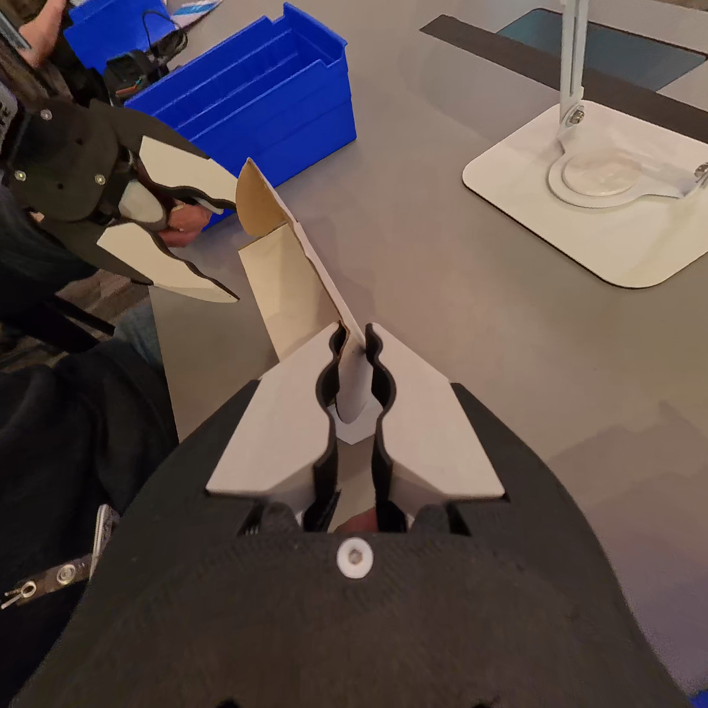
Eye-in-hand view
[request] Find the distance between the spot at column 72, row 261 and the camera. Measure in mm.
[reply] It's 300 mm away.
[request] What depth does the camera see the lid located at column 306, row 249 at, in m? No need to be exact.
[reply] The lid located at column 306, row 249 sits about 0.18 m away.
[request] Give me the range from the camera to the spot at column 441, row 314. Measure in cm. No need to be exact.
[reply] Depth: 28 cm.
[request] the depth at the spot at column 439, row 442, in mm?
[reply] Somewhere near 75 mm.
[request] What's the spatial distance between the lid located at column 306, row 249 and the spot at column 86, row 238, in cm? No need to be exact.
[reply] Straight line: 15 cm.
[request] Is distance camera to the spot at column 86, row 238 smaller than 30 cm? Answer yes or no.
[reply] Yes
